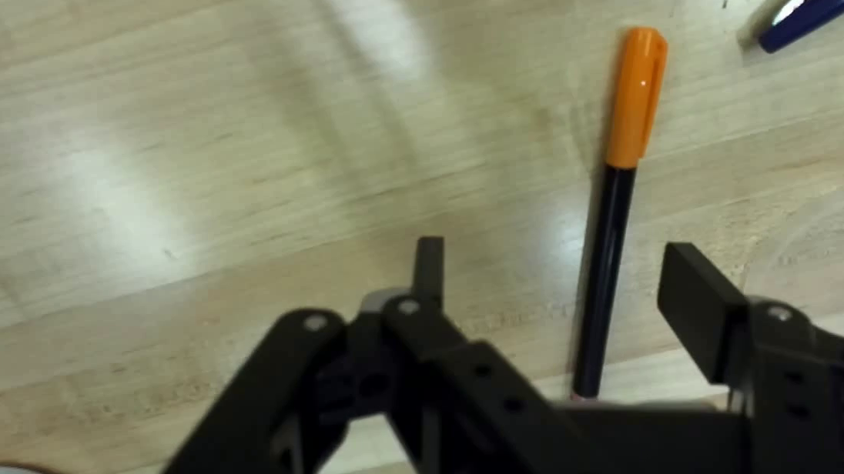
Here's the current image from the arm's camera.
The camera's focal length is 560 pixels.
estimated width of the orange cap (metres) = 0.013
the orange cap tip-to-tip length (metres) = 0.042
